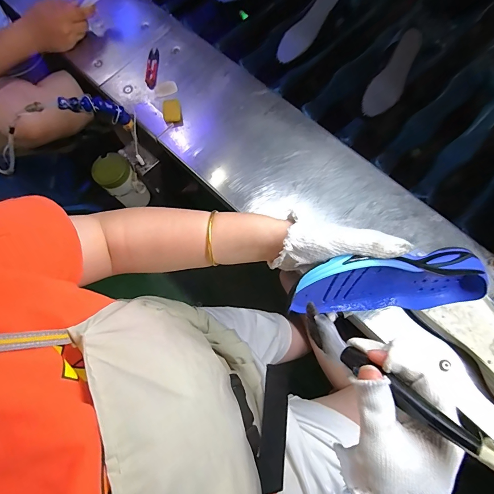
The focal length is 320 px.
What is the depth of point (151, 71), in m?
0.679
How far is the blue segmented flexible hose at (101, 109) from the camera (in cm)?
59.2
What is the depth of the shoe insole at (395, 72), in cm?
63.9
